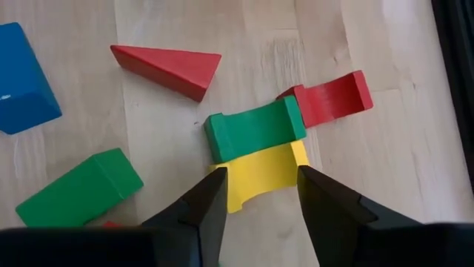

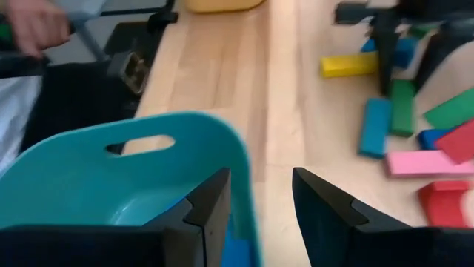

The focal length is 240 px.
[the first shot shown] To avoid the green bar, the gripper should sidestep right.
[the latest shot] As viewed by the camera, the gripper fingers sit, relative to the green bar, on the left.
